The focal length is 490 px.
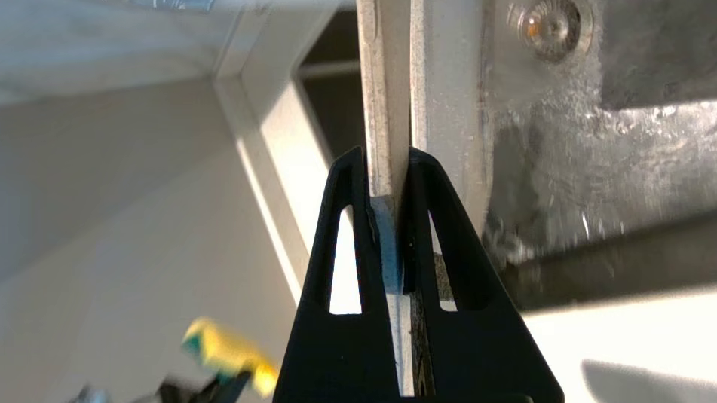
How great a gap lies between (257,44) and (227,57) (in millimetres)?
58

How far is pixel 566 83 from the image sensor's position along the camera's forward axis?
584 millimetres

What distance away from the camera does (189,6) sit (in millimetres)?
599

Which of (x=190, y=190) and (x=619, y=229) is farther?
(x=190, y=190)

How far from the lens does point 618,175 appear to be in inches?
21.96

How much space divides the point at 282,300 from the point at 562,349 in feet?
1.514

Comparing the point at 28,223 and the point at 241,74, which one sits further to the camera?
the point at 241,74

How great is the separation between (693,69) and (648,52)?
0.047 metres

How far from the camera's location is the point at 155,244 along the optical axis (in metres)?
0.721

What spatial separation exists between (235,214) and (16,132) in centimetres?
33.6

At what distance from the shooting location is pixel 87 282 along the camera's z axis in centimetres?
66.7

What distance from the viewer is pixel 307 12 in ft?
2.061

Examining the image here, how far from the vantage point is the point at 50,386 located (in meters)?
0.618

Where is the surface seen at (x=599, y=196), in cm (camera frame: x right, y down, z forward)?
(28.3, -0.6, 58.3)

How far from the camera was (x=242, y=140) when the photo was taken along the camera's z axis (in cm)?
81.4

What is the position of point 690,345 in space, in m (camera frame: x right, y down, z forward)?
(0.221, 0.096, 0.335)

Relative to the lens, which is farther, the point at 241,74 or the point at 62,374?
the point at 241,74

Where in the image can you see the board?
[391, 57]
